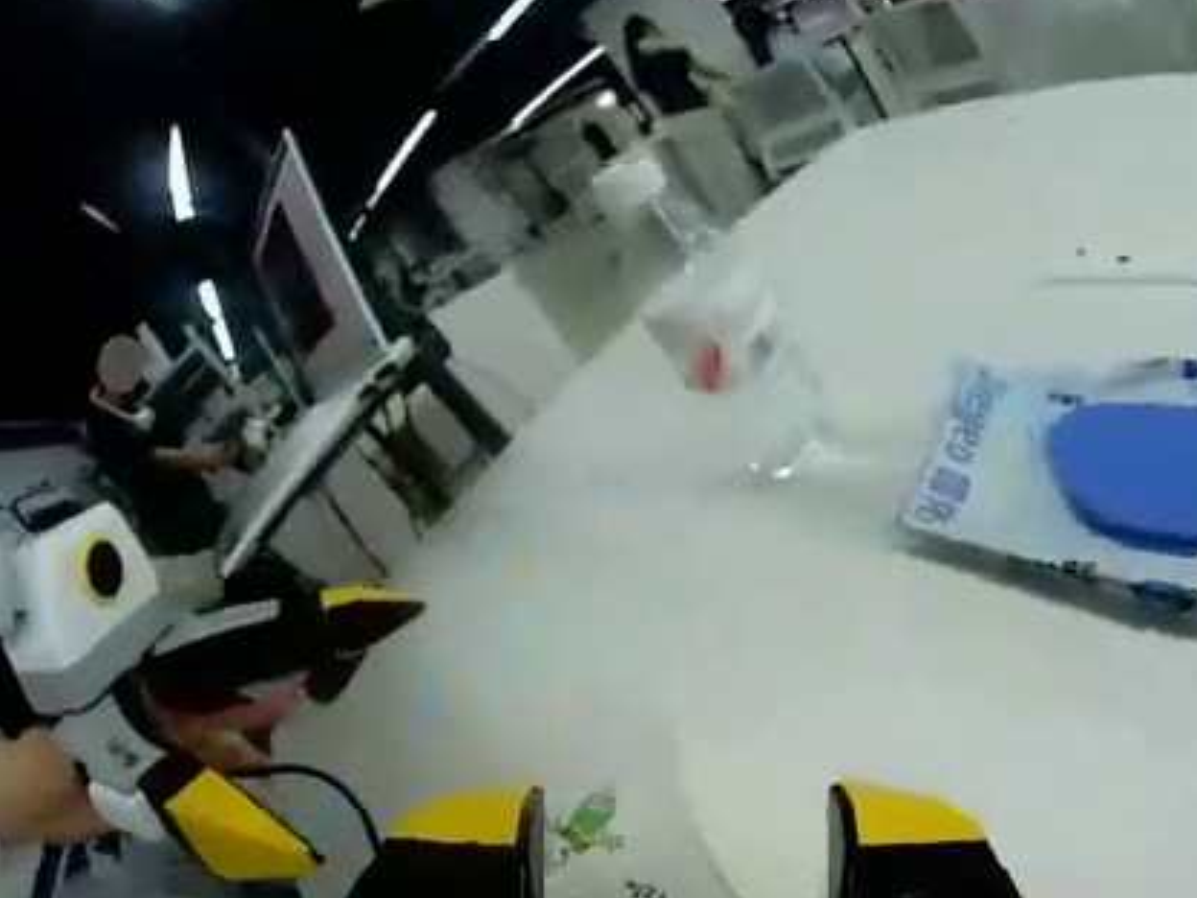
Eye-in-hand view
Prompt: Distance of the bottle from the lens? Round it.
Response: 25cm

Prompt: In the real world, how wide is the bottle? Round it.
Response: 6cm

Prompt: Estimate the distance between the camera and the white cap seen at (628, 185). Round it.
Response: 23cm

